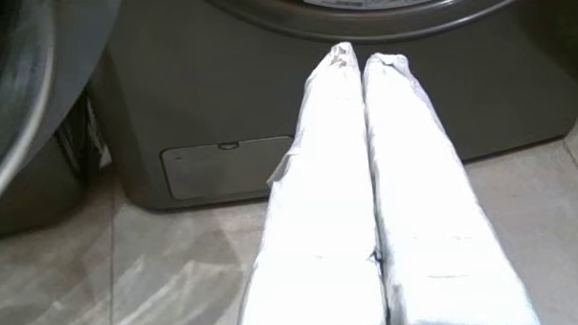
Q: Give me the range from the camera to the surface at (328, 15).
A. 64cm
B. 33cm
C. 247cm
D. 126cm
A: A
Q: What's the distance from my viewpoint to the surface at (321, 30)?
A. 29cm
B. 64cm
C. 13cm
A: B
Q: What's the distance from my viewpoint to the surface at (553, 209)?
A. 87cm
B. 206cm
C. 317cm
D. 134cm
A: A
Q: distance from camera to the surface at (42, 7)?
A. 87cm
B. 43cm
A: B
